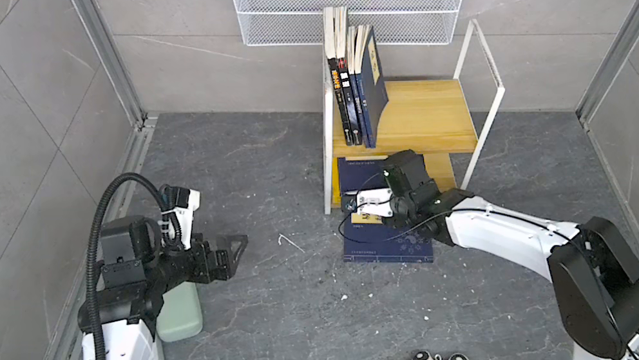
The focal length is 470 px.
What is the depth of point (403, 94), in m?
0.99
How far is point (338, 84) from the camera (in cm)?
77.3
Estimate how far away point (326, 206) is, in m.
1.01
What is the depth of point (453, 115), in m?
0.95
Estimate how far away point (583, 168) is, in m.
1.14
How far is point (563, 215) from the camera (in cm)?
104.1
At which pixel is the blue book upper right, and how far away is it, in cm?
(357, 35), 81.6 cm
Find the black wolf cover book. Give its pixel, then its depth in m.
(347, 86), 0.777 m
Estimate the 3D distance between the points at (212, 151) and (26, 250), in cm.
45.4
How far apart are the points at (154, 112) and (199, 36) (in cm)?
28.6
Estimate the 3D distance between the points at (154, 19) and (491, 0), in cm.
75.1
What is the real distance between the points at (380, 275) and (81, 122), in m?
0.72
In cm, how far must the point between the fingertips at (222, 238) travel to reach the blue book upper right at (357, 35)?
42.0
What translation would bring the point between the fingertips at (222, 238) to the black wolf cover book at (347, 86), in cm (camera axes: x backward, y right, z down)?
2.5, 21.3, -25.6
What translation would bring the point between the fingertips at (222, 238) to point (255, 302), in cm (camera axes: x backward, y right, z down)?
-10.4, 3.7, 14.3
